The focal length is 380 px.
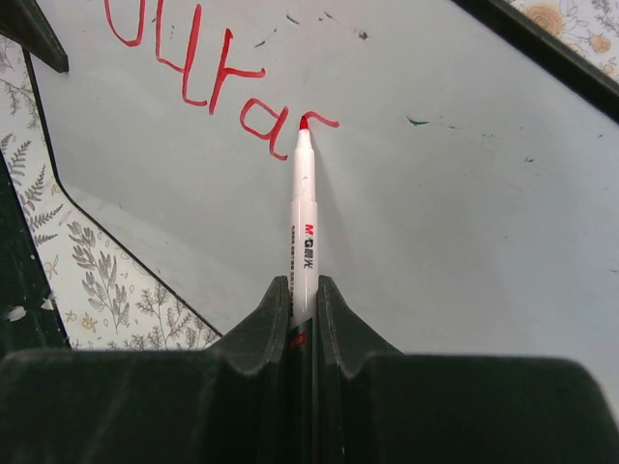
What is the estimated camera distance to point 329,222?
164 millimetres

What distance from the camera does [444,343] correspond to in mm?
166

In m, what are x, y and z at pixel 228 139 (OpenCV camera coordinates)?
(-0.037, -0.044, 0.171)

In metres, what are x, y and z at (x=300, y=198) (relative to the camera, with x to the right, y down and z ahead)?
(-0.003, -0.013, 0.131)

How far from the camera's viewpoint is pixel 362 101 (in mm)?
124

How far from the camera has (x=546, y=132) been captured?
0.102 m

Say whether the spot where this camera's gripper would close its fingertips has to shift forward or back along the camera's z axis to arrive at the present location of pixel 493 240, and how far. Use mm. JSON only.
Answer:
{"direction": "back", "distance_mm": 22}

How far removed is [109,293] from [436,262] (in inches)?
11.89

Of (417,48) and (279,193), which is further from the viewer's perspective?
(279,193)

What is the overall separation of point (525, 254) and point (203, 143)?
145 millimetres

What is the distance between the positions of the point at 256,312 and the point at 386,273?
0.076 metres

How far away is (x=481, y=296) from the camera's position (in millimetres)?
142

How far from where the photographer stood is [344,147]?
138 mm

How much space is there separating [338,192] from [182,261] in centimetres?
17.3

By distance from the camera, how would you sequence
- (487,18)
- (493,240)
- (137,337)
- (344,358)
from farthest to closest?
(137,337) → (493,240) → (487,18) → (344,358)

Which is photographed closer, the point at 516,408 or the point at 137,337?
the point at 516,408

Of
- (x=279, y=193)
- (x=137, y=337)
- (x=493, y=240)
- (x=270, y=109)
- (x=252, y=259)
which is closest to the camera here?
(x=493, y=240)

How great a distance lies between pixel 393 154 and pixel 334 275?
0.240 ft

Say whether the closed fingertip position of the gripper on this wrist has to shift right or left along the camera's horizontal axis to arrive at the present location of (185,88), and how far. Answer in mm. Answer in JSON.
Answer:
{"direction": "left", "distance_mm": 54}

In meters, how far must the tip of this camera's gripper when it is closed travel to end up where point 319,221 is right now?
0.032

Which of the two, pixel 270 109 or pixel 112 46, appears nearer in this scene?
pixel 270 109

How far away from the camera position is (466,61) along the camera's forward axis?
0.102 metres

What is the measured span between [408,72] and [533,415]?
10.4 cm

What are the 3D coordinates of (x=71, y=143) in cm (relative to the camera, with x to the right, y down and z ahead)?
(-17.4, -6.7, 27.3)

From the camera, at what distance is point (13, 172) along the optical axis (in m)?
0.354

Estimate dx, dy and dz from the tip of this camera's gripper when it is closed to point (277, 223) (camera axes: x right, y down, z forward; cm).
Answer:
(-1.5, -2.5, 3.7)

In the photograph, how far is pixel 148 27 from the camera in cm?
16.0
